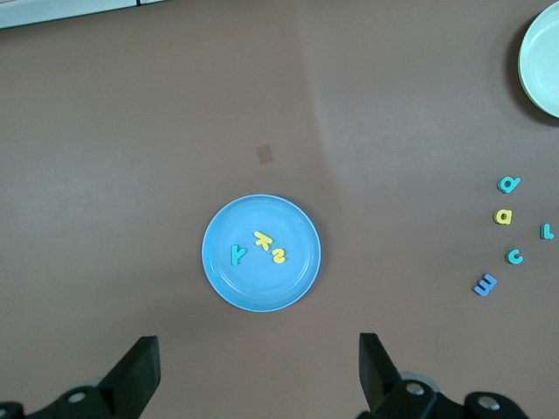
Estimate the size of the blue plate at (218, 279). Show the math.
Real size ≈ 20.0 cm
Edge pixels: (261, 194), (261, 312)
Size in pixels = 312 - 194 = 118 px
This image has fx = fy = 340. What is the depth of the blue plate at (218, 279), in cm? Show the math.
Depth = focal length * real size / size in pixels = 340 * 20.0 / 118 = 57.6 cm
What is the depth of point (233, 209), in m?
0.572
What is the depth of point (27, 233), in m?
0.594
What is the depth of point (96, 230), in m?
0.591
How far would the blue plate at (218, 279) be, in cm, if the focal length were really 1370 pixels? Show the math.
Depth = focal length * real size / size in pixels = 1370 * 20.0 / 118 = 232.2 cm
